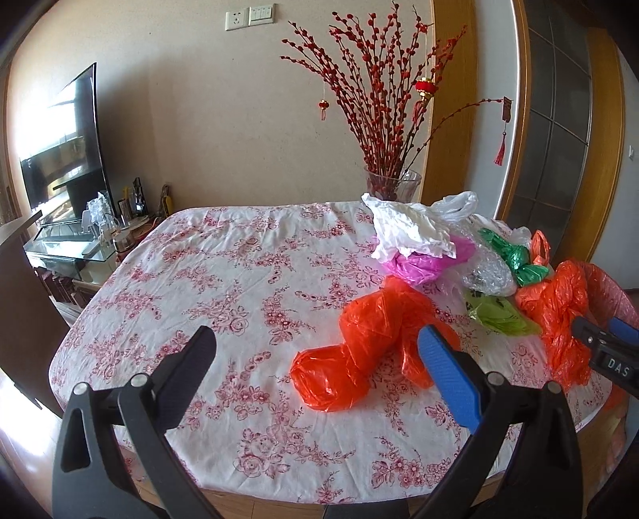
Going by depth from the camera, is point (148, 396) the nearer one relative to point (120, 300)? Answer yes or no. yes
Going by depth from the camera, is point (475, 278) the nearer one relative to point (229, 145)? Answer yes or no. yes
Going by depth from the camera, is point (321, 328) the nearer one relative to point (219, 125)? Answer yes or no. yes
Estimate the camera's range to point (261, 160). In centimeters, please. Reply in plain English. 78 cm.
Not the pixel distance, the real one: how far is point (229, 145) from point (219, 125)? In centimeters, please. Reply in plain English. Approximately 9 cm.
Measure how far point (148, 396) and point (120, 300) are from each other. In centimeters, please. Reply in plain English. About 25 cm, straight-line.
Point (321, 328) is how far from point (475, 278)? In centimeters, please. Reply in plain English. approx 16 cm
